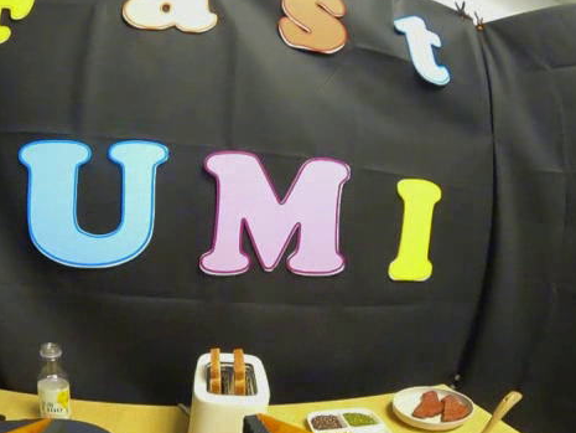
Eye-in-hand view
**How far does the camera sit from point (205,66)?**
Looks like 859mm.

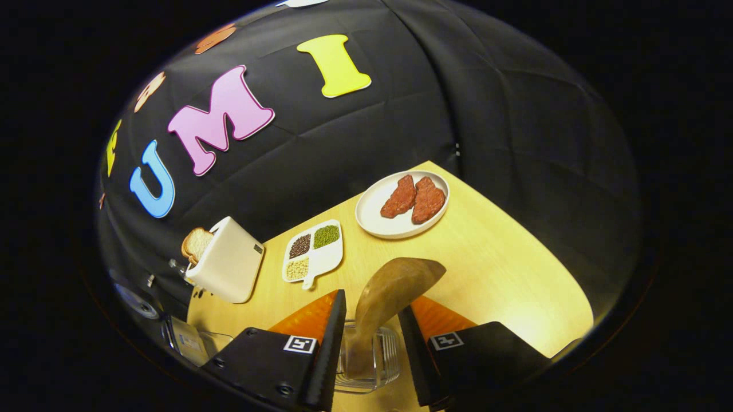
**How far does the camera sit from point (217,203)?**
Looks like 481mm.

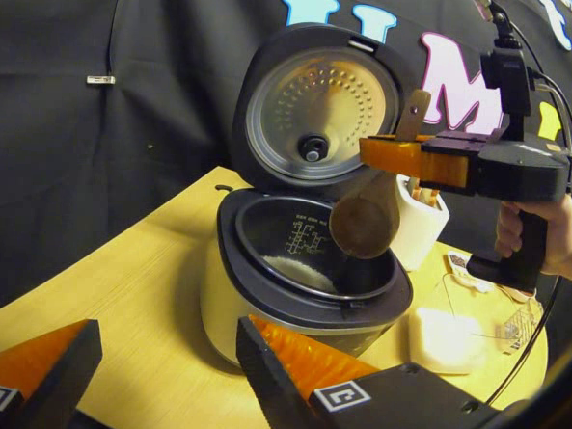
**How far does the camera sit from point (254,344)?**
Looks like 130mm.

